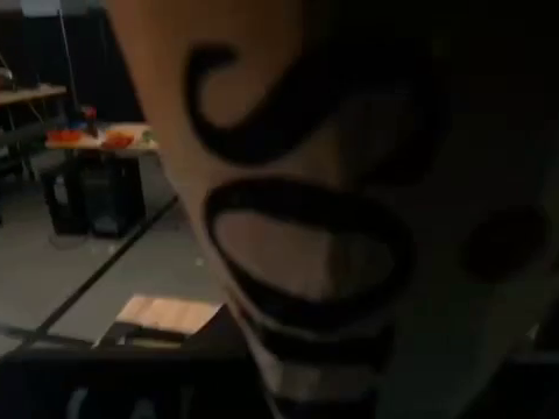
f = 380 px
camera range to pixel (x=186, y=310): 828 mm
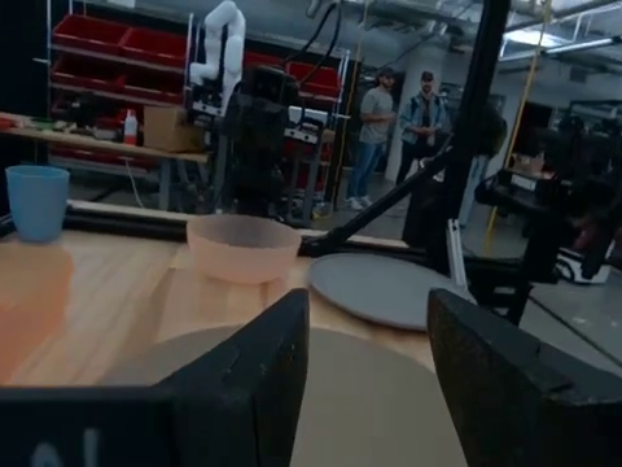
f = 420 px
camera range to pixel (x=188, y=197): 3623 mm
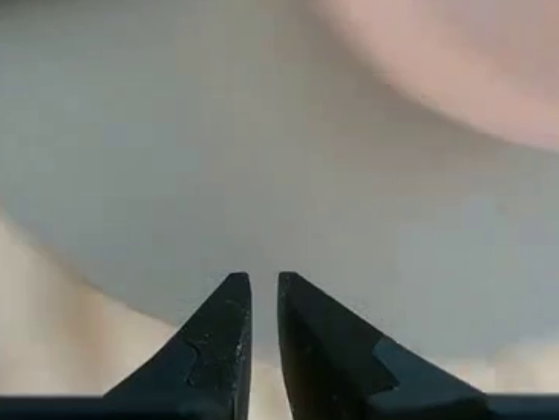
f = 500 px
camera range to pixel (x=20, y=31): 143 mm
